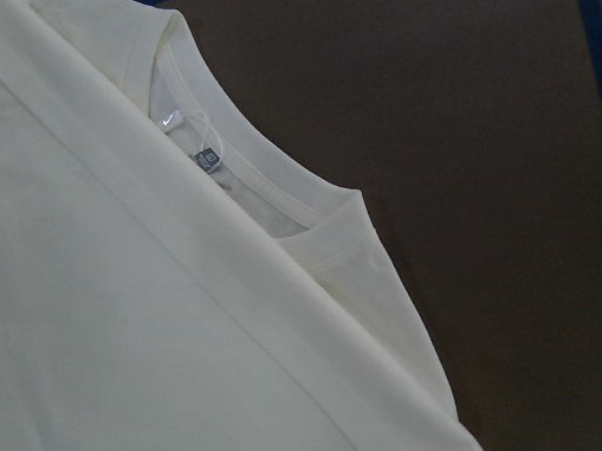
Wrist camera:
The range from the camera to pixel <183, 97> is 341 mm.
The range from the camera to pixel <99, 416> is 339 mm.
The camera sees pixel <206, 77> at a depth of 338 mm.
